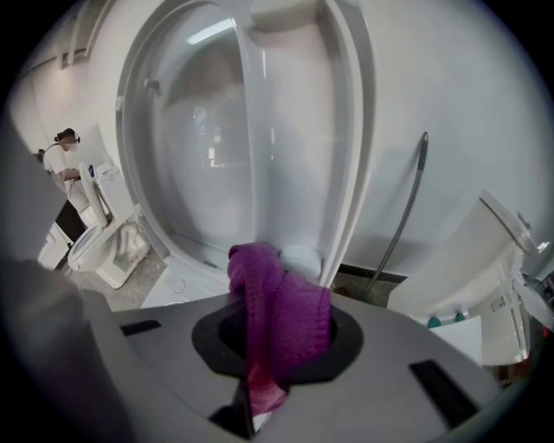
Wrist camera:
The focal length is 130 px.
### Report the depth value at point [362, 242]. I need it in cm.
56 cm

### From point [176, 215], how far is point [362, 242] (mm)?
710 mm

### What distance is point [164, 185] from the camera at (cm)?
22 cm

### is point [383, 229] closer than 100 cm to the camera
Yes

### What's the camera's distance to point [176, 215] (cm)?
26 cm

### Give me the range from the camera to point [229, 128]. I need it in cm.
14 cm

